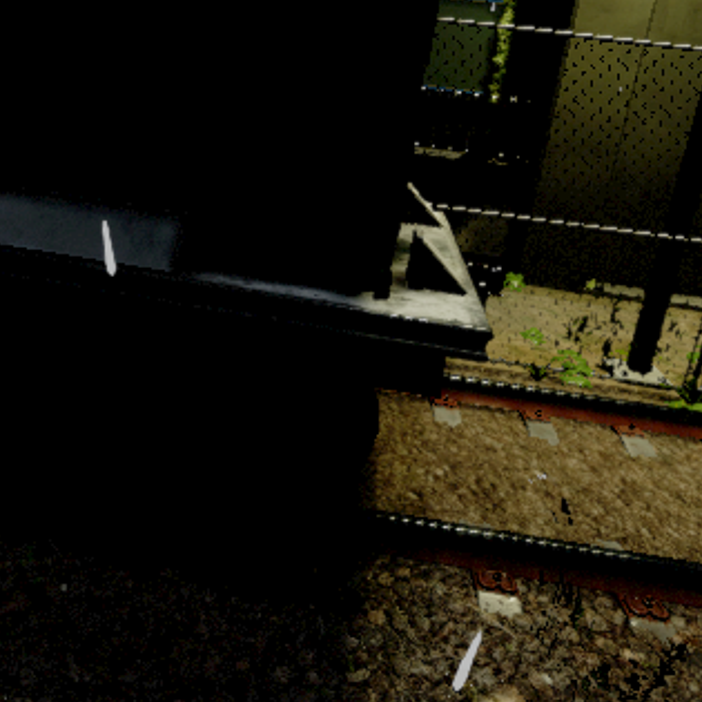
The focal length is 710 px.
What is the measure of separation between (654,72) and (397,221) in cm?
878

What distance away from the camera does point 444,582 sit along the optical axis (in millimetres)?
3779

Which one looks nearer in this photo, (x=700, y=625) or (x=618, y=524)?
(x=700, y=625)

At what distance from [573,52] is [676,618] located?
26.0 feet

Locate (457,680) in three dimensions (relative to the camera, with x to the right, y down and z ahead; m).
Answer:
(0.23, 0.74, 1.74)

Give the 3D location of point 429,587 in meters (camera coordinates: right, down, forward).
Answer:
(0.35, 1.13, 3.71)

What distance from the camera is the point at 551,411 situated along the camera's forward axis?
19.4 ft

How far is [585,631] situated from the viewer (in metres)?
3.67

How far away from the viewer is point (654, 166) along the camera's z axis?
10.5 metres

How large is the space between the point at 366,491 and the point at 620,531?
1.50 meters

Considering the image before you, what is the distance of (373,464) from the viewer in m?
4.78

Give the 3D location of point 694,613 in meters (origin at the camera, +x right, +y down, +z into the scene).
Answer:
(1.66, 1.27, 3.92)

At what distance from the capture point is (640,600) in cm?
387

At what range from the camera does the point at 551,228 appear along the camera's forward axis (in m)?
10.4

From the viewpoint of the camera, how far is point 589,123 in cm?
990

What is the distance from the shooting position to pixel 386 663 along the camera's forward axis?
3304mm

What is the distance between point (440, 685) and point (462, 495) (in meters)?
1.48

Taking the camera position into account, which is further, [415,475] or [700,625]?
[415,475]

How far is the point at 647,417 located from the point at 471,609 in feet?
9.81

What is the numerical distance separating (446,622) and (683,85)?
9206 millimetres
